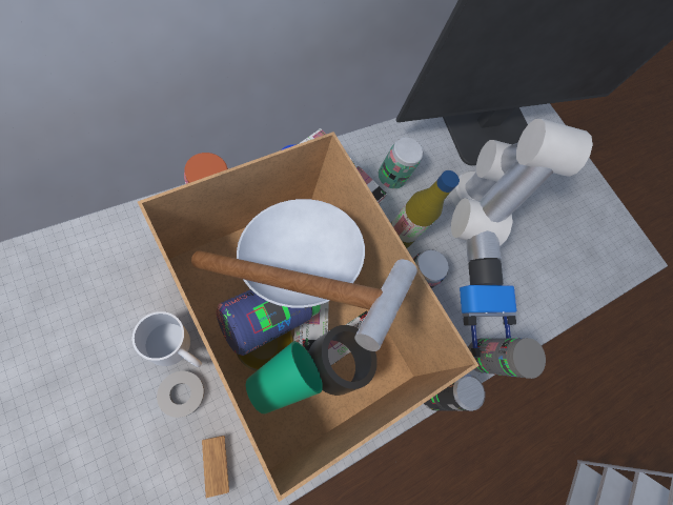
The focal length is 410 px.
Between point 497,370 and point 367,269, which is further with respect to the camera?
point 367,269

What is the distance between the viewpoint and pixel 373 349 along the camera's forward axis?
16.38 inches

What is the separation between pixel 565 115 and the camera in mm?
2374

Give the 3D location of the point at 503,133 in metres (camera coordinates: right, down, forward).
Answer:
(0.403, -0.288, 1.003)

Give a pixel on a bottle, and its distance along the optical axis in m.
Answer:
[424, 208], 0.700 m

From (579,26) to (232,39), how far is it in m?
0.62

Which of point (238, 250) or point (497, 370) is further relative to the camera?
point (497, 370)

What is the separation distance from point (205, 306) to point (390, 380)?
0.35 meters

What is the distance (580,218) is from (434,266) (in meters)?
0.48

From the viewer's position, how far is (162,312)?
2.058 feet

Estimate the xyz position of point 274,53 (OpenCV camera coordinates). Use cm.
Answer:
(-12.7, -41.2, 85.9)

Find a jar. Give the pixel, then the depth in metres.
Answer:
(400, 162), 0.804 metres

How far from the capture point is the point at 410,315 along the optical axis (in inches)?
26.08

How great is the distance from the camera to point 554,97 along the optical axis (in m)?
0.94

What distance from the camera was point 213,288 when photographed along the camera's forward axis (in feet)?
2.41

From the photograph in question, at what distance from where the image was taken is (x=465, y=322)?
70.5 centimetres

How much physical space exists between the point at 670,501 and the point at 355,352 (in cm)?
130.0

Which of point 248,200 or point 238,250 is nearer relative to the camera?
point 238,250

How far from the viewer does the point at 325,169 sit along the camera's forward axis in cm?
71.7
